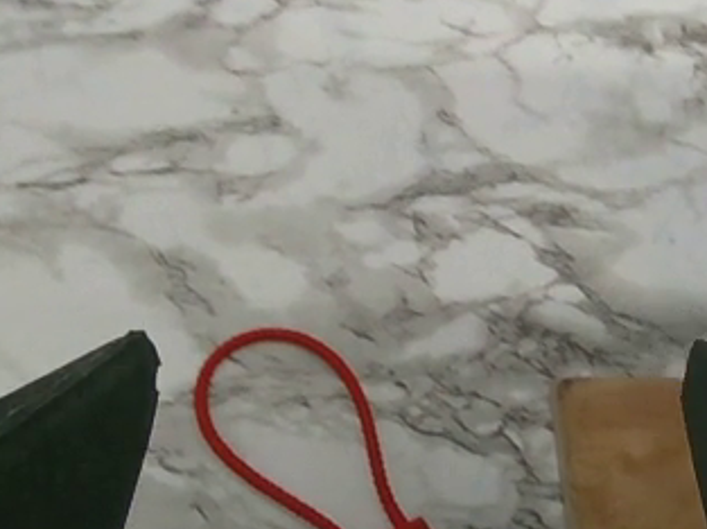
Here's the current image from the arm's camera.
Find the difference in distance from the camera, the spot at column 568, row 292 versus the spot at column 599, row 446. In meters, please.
It's 0.057 m farther away.
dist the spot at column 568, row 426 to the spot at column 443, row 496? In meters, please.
0.057 m
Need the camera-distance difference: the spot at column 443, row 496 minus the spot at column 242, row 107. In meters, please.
Depth difference is -0.113 m.
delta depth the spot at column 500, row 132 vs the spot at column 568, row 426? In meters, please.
By about 0.106 m.
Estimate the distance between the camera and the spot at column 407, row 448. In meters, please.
Roughly 0.359 m from the viewpoint.
